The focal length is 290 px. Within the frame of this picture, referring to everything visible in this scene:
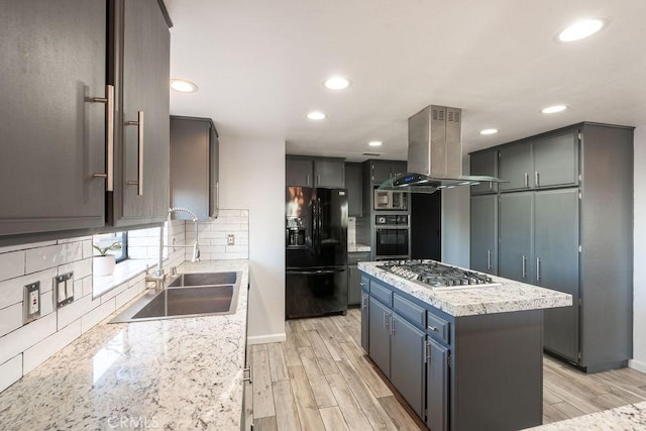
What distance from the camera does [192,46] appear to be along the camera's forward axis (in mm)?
1433

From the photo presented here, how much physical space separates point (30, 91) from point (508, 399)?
2414 millimetres

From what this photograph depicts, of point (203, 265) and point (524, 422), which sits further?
point (203, 265)

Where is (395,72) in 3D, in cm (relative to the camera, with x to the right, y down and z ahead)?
(42, -83, 169)

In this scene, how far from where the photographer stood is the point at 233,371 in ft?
3.10

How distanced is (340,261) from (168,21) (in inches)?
131

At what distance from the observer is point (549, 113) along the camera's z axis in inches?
95.0

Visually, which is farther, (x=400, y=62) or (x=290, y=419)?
(x=290, y=419)

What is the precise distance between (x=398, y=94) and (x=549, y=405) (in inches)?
100

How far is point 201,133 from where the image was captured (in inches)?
98.6

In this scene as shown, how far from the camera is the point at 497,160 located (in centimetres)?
352

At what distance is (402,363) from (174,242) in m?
2.14

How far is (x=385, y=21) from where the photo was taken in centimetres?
124

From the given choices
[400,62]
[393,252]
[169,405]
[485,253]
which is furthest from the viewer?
[393,252]

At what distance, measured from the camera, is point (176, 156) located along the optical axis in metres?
2.44

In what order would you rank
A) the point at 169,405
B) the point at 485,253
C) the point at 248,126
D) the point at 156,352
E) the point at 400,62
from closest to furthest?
the point at 169,405, the point at 156,352, the point at 400,62, the point at 248,126, the point at 485,253

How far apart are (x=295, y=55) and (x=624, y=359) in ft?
12.8

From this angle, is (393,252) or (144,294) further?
(393,252)

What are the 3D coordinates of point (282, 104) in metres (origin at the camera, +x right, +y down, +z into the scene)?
(-0.31, -0.84, 2.21)

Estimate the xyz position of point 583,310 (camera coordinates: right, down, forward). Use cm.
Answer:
(235, 85, 263)

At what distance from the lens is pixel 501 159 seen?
11.4 feet

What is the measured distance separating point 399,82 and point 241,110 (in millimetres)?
1241

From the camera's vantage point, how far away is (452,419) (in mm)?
1666
